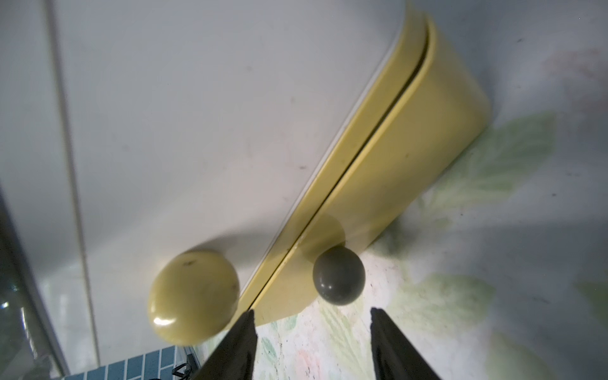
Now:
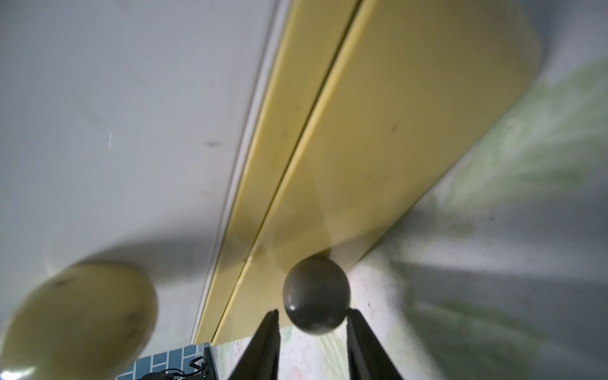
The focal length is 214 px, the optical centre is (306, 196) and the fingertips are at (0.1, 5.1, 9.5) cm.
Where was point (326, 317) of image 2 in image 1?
[349, 290]
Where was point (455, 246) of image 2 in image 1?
[437, 234]
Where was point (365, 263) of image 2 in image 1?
[368, 252]
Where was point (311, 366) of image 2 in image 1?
[317, 345]
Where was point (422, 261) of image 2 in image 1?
[414, 247]
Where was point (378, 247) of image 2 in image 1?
[379, 239]
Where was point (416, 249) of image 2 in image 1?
[409, 239]
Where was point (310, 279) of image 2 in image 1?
[336, 263]
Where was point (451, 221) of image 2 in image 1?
[434, 217]
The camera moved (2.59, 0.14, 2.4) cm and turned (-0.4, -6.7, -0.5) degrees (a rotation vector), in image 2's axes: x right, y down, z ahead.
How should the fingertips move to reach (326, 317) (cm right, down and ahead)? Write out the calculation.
In image 1: (349, 290)
Lens distortion: small
With the camera's turn undone = (349, 290) rotated by (0.4, 6.7, 0.5) degrees = (375, 292)
Disparity in x = 375 - 326 = 49 px
Pixels from centre = 375 - 306 = 69 px
Depth = (focal length · move right - pixels from centre · move ahead) / disparity = (214 · 2.59 - 69 · 2.4) / 49 = (554.26 - 165.6) / 49 = 388.66 / 49 = 7.9 cm
Right of the camera ≈ 0.7 cm
Down from the camera ≈ 4.2 cm
From the fingertips = (right, down, depth) - fingertips = (0.7, 4.2, 7.9) - (0.1, 5.1, 9.5) = (0.6, -0.9, -1.6) cm
Would closing now pinch that exact spot? maybe
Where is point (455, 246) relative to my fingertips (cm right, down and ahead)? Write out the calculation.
In image 1: (437, 234)
Lens distortion: small
With the camera's turn undone = (437, 234) rotated by (0.4, 6.7, 0.5) degrees = (474, 237)
Disparity in x = 474 - 455 = 19 px
Pixels from centre = 474 - 306 = 168 px
Depth = (focal length · move right - pixels from centre · move ahead) / disparity = (214 · 2.59 - 168 · 2.4) / 19 = (554.26 - 403.2) / 19 = 151.06 / 19 = 8.0 cm
Right of the camera ≈ 5.5 cm
Down from the camera ≈ 1.7 cm
From the fingertips = (right, down, depth) - fingertips = (5.5, 1.7, 8.0) - (0.1, 5.1, 9.5) = (5.4, -3.4, -1.5) cm
Would closing now pinch that exact spot? no
